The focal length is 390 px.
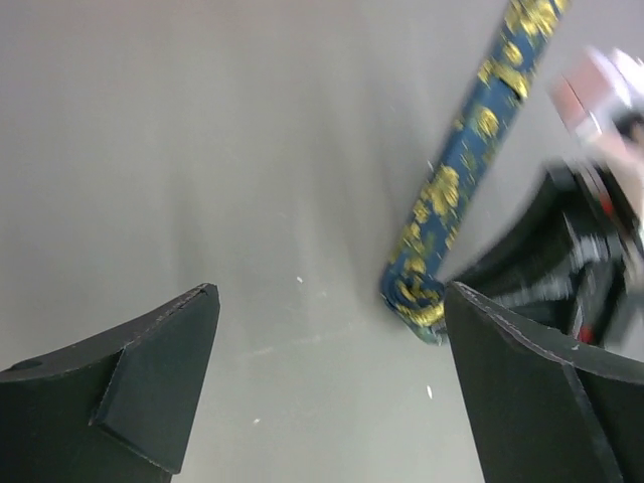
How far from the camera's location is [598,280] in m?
0.186

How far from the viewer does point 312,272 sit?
0.277 meters

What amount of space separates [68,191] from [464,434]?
338 millimetres

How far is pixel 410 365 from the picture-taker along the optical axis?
307 mm

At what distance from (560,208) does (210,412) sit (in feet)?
0.754

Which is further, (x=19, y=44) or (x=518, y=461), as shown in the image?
(x=19, y=44)

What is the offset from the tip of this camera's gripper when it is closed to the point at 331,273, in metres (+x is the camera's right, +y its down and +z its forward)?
(0.002, 0.003, 0.135)

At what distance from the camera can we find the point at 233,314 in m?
0.249

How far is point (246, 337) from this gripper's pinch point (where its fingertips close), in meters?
0.122

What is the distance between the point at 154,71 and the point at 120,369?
0.215 m

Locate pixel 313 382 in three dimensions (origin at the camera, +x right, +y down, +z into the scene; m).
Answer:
(-0.009, 0.096, 0.269)

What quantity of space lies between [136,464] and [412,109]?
12.60 inches

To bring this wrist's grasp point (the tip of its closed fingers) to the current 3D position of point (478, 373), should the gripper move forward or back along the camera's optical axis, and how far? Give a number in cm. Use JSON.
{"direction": "back", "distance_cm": 3.5}

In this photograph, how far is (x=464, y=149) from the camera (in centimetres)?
34.1

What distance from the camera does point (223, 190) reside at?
0.253 meters

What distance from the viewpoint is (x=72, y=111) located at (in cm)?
21.8

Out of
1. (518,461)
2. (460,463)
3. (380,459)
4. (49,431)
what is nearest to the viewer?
(49,431)

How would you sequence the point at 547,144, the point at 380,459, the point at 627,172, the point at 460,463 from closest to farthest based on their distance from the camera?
the point at 627,172, the point at 380,459, the point at 460,463, the point at 547,144

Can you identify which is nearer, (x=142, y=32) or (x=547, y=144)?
(x=142, y=32)

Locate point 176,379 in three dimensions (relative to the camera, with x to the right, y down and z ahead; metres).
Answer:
(-0.042, 0.039, 0.110)

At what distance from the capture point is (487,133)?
1.174 ft

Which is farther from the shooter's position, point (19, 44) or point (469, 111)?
point (469, 111)

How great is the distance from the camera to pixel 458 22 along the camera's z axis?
0.377 metres

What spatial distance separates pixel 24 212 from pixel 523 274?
271 millimetres

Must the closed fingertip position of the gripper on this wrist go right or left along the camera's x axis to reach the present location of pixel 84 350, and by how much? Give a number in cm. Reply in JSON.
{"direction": "left", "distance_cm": 5.4}

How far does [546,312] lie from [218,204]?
20.7 centimetres

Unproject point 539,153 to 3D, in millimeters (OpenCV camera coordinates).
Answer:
(227, -95, 416)
